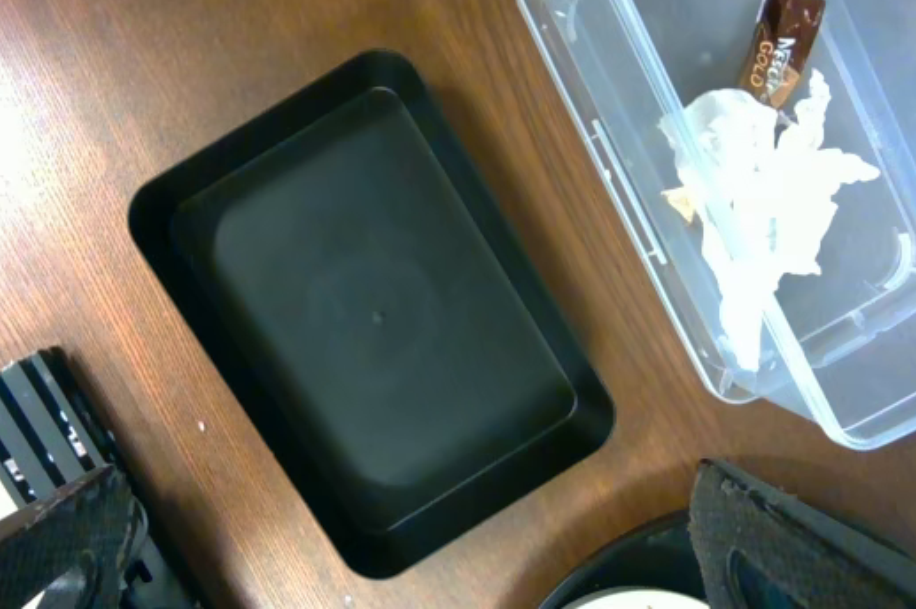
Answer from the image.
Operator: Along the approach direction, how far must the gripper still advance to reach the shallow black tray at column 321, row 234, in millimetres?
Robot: 270
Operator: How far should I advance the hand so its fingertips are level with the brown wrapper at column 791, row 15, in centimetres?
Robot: 32.4
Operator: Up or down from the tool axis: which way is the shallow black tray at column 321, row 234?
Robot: down
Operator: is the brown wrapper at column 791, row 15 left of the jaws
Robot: no
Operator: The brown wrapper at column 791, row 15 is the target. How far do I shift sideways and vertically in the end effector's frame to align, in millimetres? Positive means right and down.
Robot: [234, -71]
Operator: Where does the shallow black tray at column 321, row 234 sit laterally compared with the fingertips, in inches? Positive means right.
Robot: -2.3
